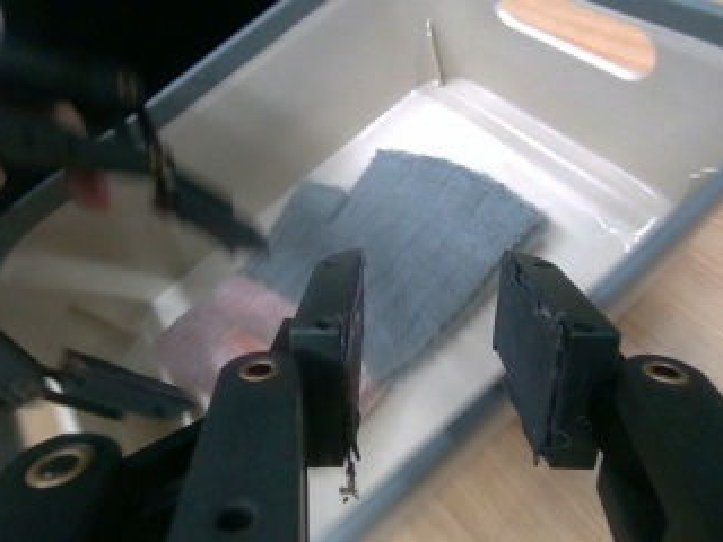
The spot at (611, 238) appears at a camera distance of 0.215 metres.
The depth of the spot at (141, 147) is 0.154 metres.
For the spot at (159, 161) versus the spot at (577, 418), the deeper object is the spot at (159, 161).
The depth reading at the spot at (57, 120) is 0.139 metres.
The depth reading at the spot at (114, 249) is 0.245 metres.
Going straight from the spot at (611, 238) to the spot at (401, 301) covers 0.099 metres.
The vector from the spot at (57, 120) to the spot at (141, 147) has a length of 0.022 metres.
